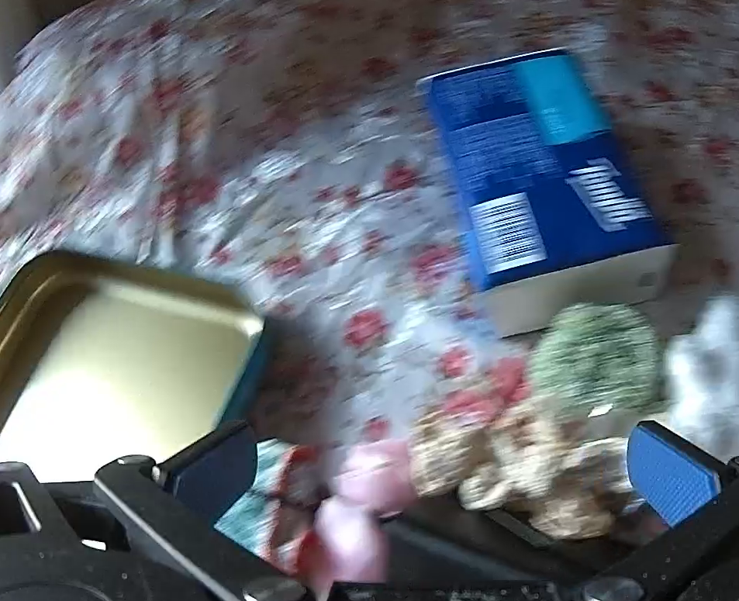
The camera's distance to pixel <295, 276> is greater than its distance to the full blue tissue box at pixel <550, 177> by eight centimetres.
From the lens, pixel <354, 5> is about forty-three centimetres away.
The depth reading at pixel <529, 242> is twenty-five centimetres.
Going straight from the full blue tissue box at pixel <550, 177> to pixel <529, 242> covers four centimetres.
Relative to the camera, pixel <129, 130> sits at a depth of forty centimetres.
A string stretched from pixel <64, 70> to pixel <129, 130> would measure nine centimetres.
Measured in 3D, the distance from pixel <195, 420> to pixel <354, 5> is thirty-four centimetres.
